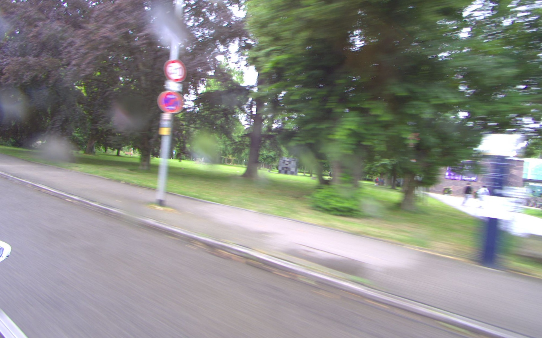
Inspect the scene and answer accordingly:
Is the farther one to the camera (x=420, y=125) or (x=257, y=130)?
(x=257, y=130)

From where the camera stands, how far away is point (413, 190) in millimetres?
12004

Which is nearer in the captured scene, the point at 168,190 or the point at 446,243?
the point at 446,243

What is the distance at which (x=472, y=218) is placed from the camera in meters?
12.6

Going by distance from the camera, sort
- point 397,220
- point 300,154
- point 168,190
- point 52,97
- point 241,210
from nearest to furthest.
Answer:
point 241,210 → point 397,220 → point 168,190 → point 300,154 → point 52,97

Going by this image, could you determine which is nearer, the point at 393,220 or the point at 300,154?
the point at 393,220

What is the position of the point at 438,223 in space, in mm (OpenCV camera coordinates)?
(5852, 1585, 9813)

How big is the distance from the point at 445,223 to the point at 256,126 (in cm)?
1599

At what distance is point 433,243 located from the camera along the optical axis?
22.0 feet

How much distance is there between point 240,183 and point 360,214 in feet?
34.8

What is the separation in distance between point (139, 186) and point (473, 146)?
44.1ft

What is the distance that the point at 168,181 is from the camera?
1399 centimetres

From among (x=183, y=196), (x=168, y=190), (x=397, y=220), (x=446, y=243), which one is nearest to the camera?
(x=446, y=243)

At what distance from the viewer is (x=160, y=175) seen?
17.0m

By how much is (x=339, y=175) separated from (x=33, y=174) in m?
13.3

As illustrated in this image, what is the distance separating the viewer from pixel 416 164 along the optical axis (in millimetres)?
11562

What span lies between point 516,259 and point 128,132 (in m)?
18.2

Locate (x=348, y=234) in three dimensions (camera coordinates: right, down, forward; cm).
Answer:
(193, 141, 702)

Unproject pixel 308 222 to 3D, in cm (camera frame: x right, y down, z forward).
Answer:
(101, 122, 767)

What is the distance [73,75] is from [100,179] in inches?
204

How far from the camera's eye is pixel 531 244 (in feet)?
18.9

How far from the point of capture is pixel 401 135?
8847mm

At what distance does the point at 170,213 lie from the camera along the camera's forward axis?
24.4 feet
